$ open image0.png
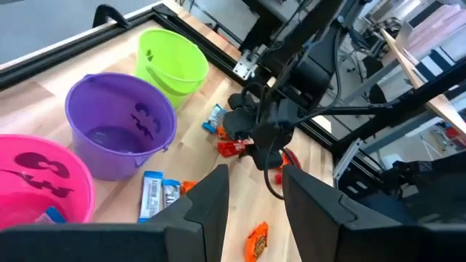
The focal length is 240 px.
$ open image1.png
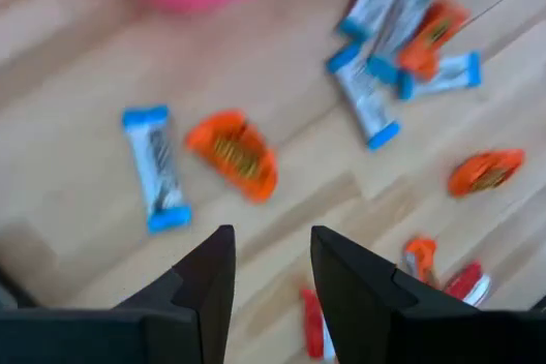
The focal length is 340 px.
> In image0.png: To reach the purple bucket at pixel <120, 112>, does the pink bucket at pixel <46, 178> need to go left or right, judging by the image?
Right.
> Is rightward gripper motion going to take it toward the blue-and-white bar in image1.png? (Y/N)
N.
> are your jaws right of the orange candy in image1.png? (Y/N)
Y.
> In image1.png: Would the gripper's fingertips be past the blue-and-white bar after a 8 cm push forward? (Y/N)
N.
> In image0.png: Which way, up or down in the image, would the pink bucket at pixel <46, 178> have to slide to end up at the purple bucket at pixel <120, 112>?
Up.
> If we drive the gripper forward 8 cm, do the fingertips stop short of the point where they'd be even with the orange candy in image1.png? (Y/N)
Y.
